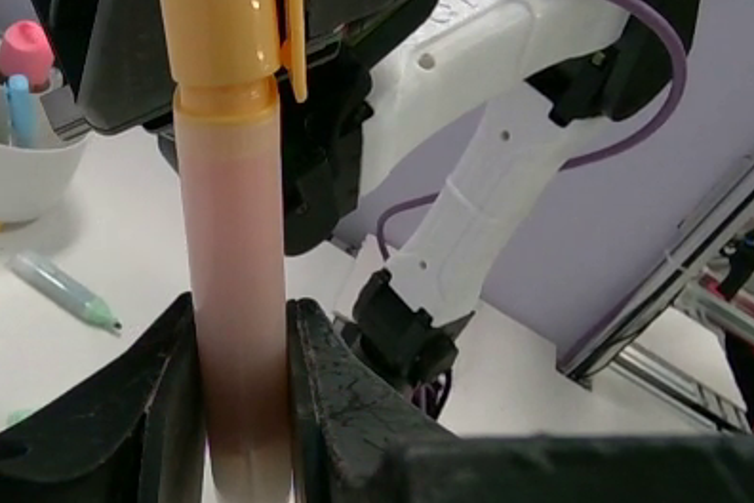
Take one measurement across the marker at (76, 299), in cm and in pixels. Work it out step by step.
Physical span ≈ 10.7 cm
Opposite edges: (15, 255), (119, 329)
Span in pixels = √((119 − 15)² + (329 − 255)²) = 128 px
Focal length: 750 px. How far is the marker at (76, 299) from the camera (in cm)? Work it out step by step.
Distance = focal length × physical span / span in pixels = 750 × 10.7 / 128 = 62.7 cm
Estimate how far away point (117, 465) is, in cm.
6.5
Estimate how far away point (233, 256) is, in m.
0.11
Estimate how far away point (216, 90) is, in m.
0.10
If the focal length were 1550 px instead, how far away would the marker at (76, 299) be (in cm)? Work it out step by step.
Distance = focal length × physical span / span in pixels = 1550 × 10.7 / 128 = 129.6 cm
